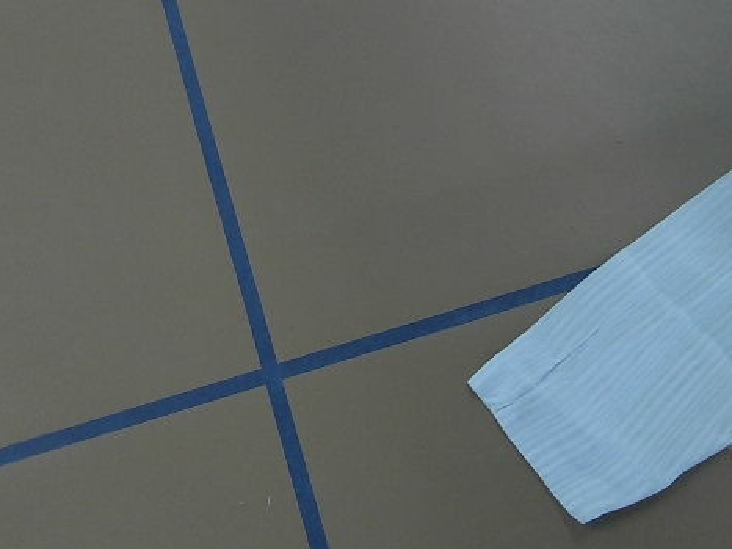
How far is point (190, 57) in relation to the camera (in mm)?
494

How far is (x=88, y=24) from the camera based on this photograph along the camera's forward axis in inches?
19.71

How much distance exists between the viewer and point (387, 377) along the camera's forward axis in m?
0.431

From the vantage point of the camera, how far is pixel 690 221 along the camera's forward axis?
46.1 centimetres

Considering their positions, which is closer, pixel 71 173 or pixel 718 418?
pixel 718 418

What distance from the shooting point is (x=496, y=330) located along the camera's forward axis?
0.440 meters

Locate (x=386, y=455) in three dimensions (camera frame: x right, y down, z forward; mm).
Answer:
(11, 103, 417)

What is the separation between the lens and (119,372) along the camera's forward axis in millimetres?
429

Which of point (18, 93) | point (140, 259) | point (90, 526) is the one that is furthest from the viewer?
point (18, 93)

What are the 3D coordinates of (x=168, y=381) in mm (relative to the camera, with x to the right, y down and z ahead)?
(-116, 63, 428)

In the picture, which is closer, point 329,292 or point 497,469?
point 497,469

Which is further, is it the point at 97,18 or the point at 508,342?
the point at 97,18

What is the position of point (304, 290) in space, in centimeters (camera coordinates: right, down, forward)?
(-3.7, 1.0, 44.6)

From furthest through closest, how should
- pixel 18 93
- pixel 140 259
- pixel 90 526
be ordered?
pixel 18 93 → pixel 140 259 → pixel 90 526

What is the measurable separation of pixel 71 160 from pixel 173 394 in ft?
0.558

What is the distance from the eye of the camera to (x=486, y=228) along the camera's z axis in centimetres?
46.0

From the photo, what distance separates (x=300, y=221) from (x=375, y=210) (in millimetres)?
48

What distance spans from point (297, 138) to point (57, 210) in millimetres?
160

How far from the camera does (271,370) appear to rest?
431 millimetres

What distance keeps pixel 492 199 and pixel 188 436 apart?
23.5 centimetres

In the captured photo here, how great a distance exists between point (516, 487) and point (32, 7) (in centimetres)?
45.3

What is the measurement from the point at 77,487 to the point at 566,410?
0.281 metres

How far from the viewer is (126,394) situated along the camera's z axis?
42.5 cm
